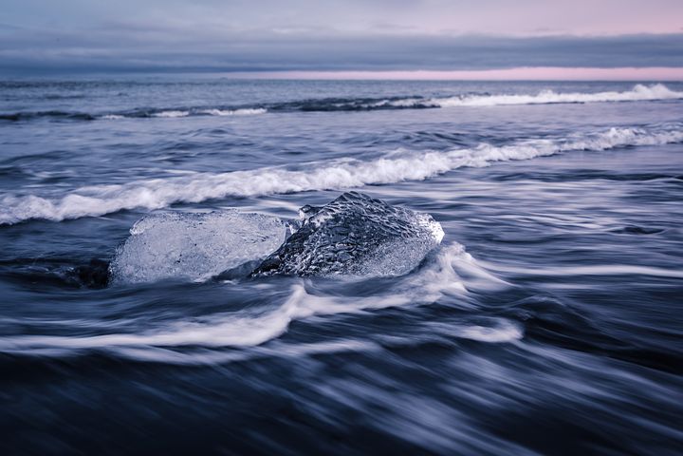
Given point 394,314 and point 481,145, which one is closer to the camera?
point 394,314

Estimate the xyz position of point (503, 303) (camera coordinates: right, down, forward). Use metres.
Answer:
(0.91, 0.42, 3.00)

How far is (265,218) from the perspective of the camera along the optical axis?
370 cm

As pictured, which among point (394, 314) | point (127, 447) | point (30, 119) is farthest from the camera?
point (30, 119)

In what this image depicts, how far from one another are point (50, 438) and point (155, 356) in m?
0.65

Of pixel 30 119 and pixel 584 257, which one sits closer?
pixel 584 257

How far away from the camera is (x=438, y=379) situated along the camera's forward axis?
219 cm

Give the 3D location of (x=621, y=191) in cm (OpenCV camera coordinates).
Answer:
(344, -45, 656)

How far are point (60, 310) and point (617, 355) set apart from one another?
2.76 m

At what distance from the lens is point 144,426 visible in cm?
174

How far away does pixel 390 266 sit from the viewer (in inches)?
132

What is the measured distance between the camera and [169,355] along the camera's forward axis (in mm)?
2301

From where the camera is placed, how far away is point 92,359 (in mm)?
2225

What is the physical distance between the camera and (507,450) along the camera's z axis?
1.74 metres

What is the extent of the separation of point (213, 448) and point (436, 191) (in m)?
5.62

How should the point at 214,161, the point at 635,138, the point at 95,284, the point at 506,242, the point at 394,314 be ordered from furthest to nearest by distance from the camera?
1. the point at 635,138
2. the point at 214,161
3. the point at 506,242
4. the point at 95,284
5. the point at 394,314

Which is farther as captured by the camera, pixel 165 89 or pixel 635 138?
pixel 165 89

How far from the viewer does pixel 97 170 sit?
8.04 metres

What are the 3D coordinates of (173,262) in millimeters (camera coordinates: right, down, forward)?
(-1064, 219, 3375)

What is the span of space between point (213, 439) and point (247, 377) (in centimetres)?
45

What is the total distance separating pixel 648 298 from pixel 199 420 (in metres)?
2.63

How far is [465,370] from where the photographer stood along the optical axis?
228 cm

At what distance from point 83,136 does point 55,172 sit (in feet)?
19.2
